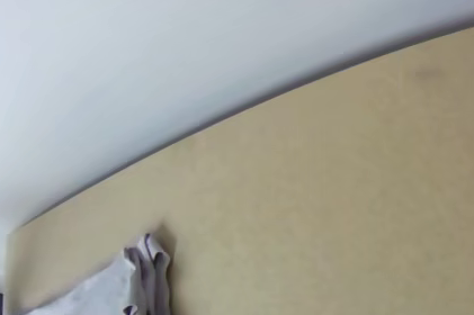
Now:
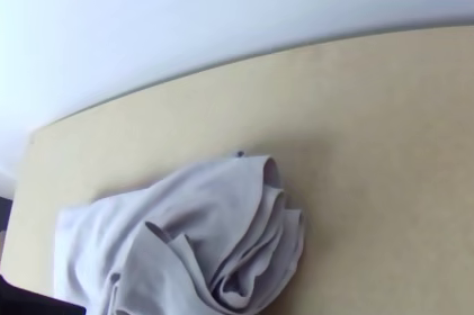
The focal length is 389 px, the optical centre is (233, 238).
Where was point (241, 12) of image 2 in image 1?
[133, 123]
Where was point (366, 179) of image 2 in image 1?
[230, 238]
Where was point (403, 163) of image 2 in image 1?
[253, 220]
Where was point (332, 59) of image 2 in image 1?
[201, 147]
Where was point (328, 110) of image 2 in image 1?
[201, 190]
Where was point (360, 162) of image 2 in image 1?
[225, 226]
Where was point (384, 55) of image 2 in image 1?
[235, 136]
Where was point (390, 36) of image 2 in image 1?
[239, 118]
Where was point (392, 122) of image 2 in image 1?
[243, 189]
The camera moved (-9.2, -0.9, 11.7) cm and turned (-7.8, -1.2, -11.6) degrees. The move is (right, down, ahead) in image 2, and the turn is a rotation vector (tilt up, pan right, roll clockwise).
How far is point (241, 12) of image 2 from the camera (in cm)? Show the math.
In image 1: (133, 123)
Lens distortion: too large to triangulate
Depth ≈ 35.3 cm
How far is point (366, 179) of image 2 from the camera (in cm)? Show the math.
In image 1: (230, 238)
Lens distortion: too large to triangulate
Depth ≈ 28.8 cm
